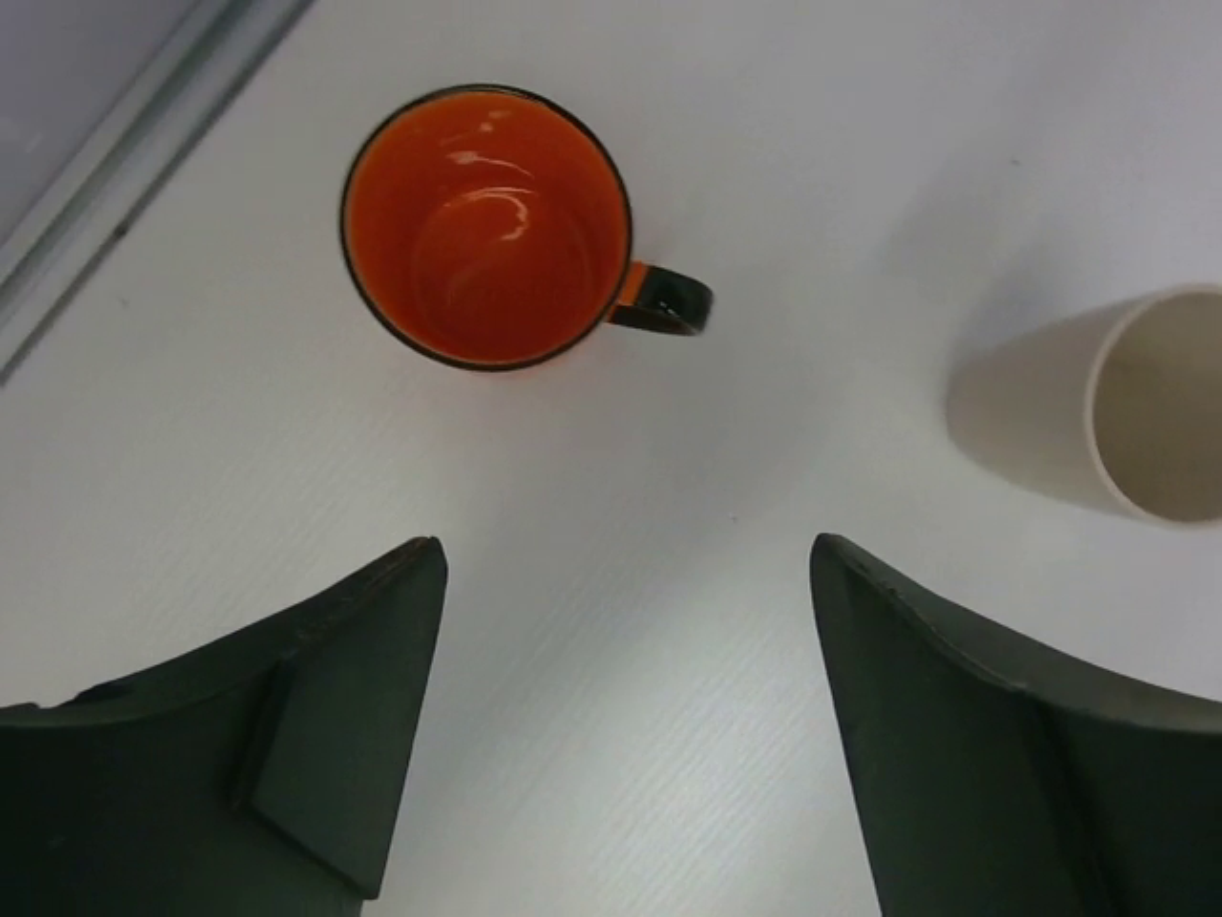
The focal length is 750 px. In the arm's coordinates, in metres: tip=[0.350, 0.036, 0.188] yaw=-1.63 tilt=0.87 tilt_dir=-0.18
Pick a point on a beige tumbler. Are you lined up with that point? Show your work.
Beige tumbler: pixel (1114, 409)
Going straight down, the gripper lands at: (574, 502)
Error right in the picture ≈ 0.218 m
Error up in the picture ≈ 0.038 m
Picture right, in the arm's axes = (cos(yaw), sin(yaw)) = (cos(-1.63), sin(-1.63)) = (-0.059, -0.998)
Picture up, in the arm's axes = (-sin(yaw), cos(yaw)) = (0.998, -0.059)
Move = error right × picture right + error up × picture up = 0.218 × (-0.059, -0.998) + 0.038 × (0.998, -0.059) = (0.025, -0.220) m
New position = tip + move = (0.350, 0.036) + (0.025, -0.220) = (0.375, -0.184) m
Distance to move = √(0.025² + (-0.220)²) = 0.221 m
Lined up (within 0.02 m)? 0.221 ≥ 0.02, so no
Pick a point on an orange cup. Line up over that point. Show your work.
Orange cup: pixel (485, 211)
Going straight down, the gripper lands at: (574, 502)
Error right in the picture ≈ -0.036 m
Error up in the picture ≈ 0.120 m
Picture right, in the arm's axes = (cos(yaw), sin(yaw)) = (cos(-1.63), sin(-1.63)) = (-0.059, -0.998)
Picture up, in the arm's axes = (-sin(yaw), cos(yaw)) = (0.998, -0.059)
Move = error right × picture right + error up × picture up = -0.036 × (-0.059, -0.998) + 0.120 × (0.998, -0.059) = (0.122, 0.029) m
New position = tip + move = (0.350, 0.036) + (0.122, 0.029) = (0.472, 0.065) m
Distance to move = √(0.122² + 0.029²) = 0.125 m
Lined up to begin with (within 0.02 m)? 0.125 ≥ 0.02, so no
